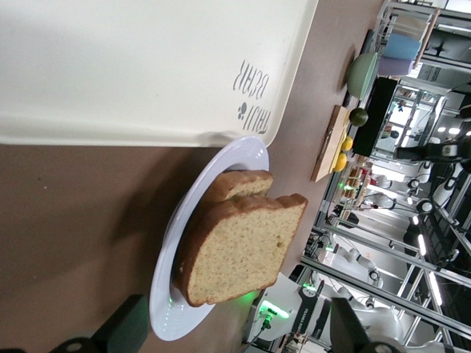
### my fingertips and the plate near (173, 318): how far apart?
155 millimetres

### Sideways, where's the slice near (234, 252) compared to the fingertips?
Left: 13 millimetres

### Give me the depth of the slice near (234, 252).
291 millimetres

